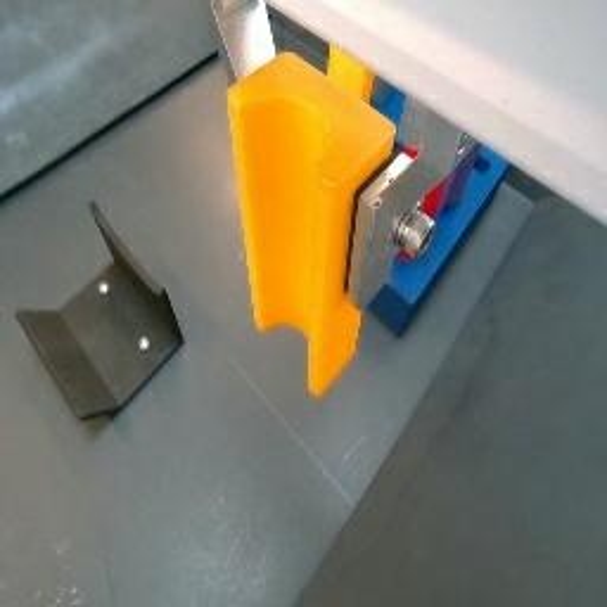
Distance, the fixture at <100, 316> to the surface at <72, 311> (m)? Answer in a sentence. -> Taking depth into account, the fixture at <100, 316> and the surface at <72, 311> are 0.03 meters apart.
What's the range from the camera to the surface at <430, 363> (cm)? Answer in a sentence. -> From the lens, the surface at <430, 363> is about 39 centimeters away.
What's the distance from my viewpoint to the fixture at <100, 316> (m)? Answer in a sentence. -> From the lens, the fixture at <100, 316> is about 0.39 meters away.
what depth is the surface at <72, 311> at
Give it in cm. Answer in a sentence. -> In camera coordinates, the surface at <72, 311> has a depth of 39 centimeters.
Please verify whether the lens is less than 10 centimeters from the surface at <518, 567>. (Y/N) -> N
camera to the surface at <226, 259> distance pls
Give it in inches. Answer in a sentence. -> From where the picture was taken, the surface at <226, 259> is about 17 inches away.
